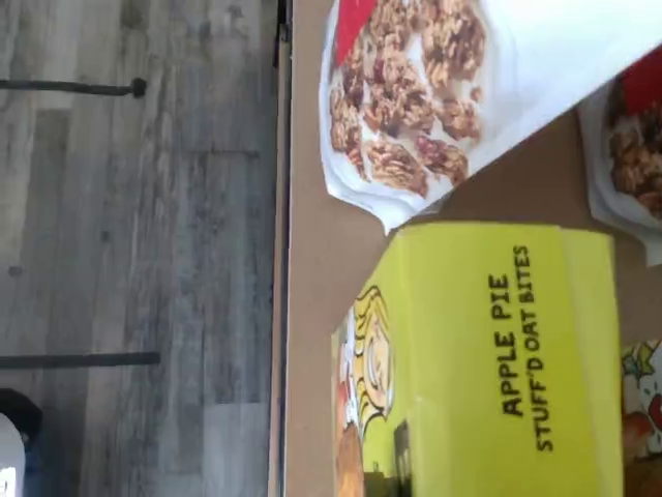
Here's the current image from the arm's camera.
estimated 3D distance, the spot at (609, 450) to the spot at (124, 366) ... 92.7 centimeters
closer: the spot at (352, 300) or the spot at (124, 366) ... the spot at (352, 300)
which nearer the spot at (609, 450) vs the spot at (543, 114) ... the spot at (609, 450)
the spot at (443, 33) distance to camera ... 18.7 centimeters
the spot at (603, 108) camera range ... 29.7 centimeters
camera range to the spot at (77, 143) ... 105.0 centimeters
straight-line distance the spot at (352, 300) to the spot at (443, 33) ... 13.2 centimeters
Euclidean distance the spot at (543, 114) to the spot at (603, 108) ... 15.1 centimeters
